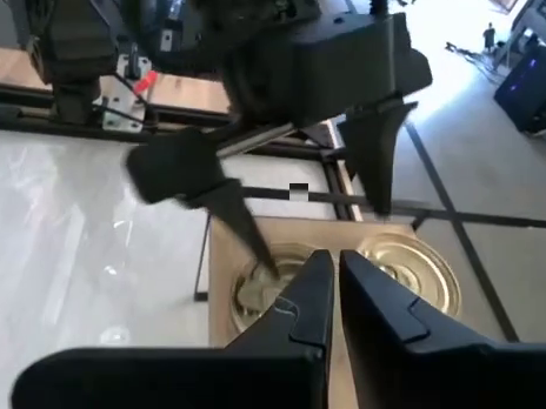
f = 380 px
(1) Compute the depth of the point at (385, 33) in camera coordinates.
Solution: about 5.7 in
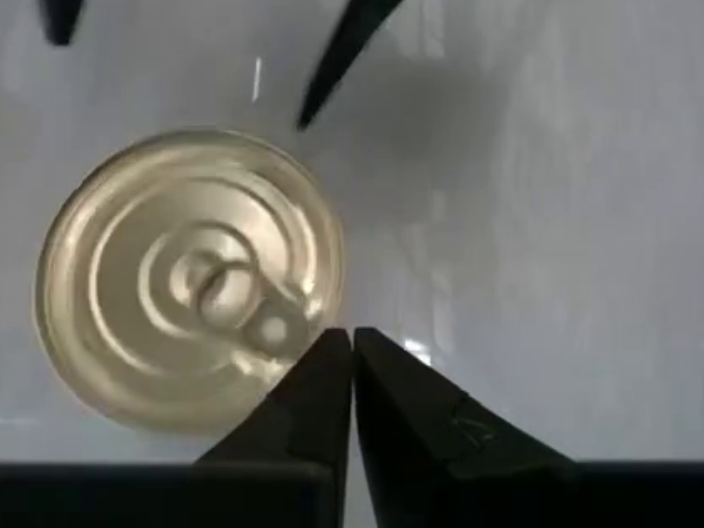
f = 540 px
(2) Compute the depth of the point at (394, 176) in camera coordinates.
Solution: about 8.1 in
